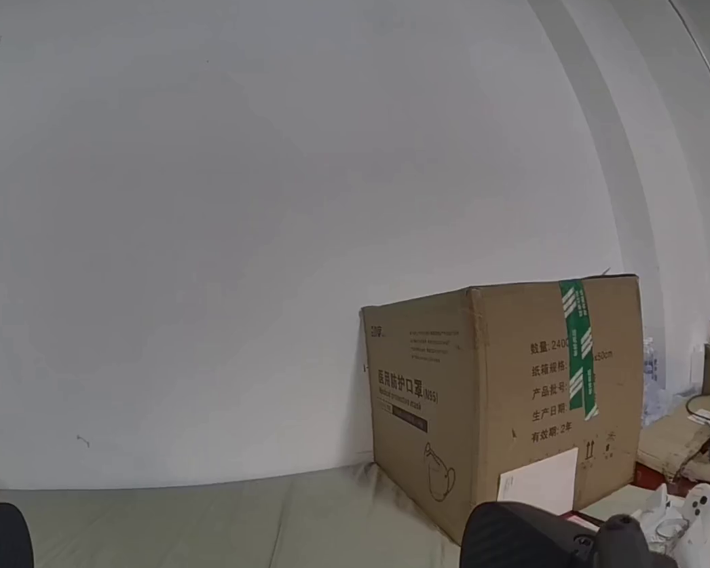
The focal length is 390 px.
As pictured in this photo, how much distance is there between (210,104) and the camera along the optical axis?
3.864ft

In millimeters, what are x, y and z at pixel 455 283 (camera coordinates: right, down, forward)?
(356, -7, 1346)

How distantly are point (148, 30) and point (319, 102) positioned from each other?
734 millimetres

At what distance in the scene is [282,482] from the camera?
101.8 centimetres

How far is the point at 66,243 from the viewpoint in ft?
3.185

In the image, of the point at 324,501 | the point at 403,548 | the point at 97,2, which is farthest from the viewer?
the point at 97,2

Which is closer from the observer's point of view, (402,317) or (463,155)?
(402,317)

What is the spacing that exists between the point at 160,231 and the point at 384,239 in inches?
28.42

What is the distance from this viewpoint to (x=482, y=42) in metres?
1.578

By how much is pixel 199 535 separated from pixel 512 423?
0.700 meters

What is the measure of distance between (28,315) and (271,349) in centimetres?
80.5

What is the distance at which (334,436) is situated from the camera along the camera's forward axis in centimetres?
116.4

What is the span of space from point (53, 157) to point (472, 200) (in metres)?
1.501

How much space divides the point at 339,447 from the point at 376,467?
0.443ft

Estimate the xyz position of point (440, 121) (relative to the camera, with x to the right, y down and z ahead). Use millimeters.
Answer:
(360, -625, 1429)

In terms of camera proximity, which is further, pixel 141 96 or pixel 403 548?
pixel 141 96

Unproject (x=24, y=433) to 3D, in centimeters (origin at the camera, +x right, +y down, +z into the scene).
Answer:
(-103.0, 47.4, 83.5)

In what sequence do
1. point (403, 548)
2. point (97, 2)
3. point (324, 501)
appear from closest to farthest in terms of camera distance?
1. point (403, 548)
2. point (324, 501)
3. point (97, 2)

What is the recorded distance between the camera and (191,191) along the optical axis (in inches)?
44.11

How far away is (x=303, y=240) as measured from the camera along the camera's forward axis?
121.0cm

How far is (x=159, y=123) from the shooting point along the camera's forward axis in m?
1.115

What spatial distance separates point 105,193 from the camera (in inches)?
40.60

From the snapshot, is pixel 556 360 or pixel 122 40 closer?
pixel 556 360
